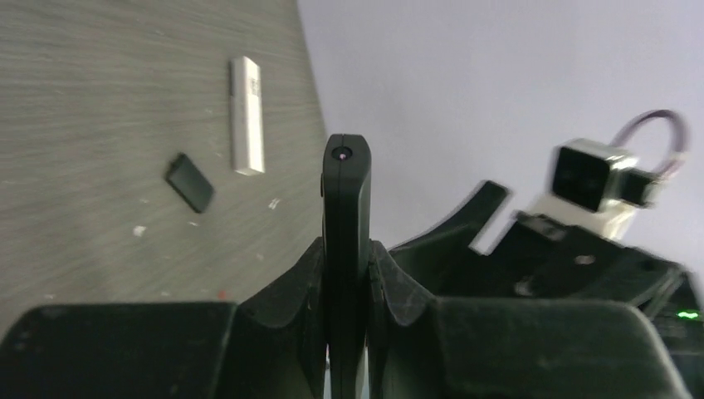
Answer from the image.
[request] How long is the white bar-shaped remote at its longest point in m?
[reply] The span of the white bar-shaped remote along its longest direction is 0.156 m.
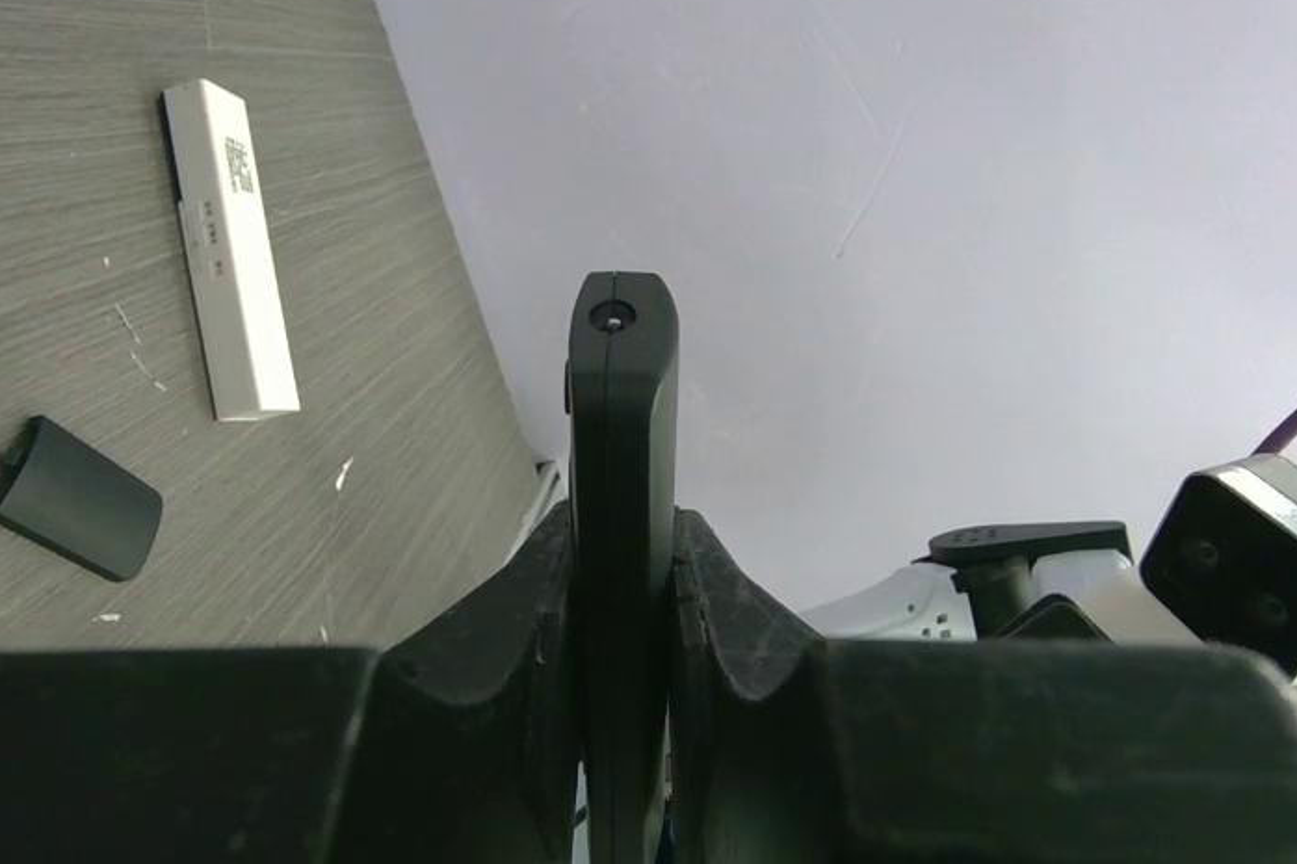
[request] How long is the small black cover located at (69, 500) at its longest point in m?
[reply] The span of the small black cover located at (69, 500) along its longest direction is 0.056 m.
